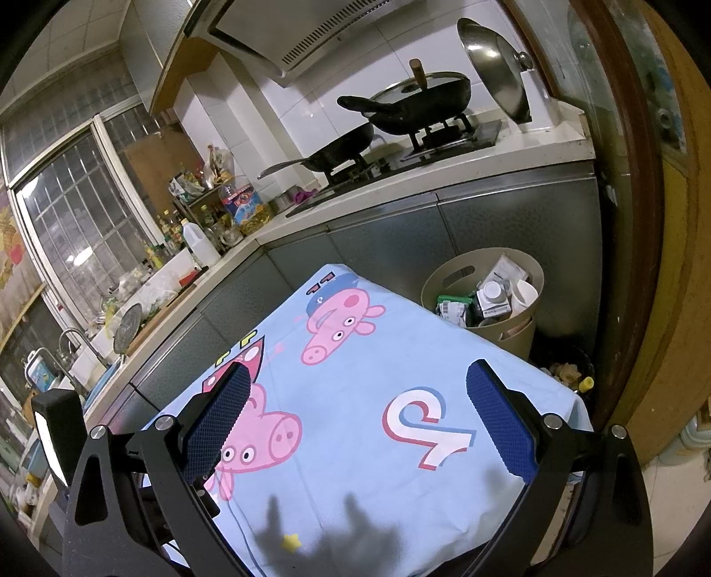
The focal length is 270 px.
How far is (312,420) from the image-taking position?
1.112 ft

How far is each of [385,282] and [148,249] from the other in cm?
129.9

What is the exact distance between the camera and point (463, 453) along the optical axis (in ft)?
0.72

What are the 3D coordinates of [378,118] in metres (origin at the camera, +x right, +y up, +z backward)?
(0.053, 0.447, -0.609)

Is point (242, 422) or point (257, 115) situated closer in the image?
point (242, 422)

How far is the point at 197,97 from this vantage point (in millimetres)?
1019

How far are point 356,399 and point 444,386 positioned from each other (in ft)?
0.38

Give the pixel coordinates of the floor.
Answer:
[677, 499]

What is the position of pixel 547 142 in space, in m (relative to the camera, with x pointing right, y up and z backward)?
(0.349, 0.273, -0.357)

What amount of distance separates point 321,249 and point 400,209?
347mm

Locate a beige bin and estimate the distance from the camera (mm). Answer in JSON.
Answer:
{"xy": [449, 284], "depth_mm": 518}

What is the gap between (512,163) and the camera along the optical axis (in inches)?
16.34

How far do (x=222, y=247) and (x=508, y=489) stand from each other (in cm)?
136.9

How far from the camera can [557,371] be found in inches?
23.48

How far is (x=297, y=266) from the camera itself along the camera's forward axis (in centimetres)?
104.4

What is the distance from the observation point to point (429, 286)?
1.609ft

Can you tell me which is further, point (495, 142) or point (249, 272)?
point (249, 272)

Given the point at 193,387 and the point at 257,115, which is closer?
the point at 193,387

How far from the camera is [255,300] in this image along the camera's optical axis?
3.430 feet
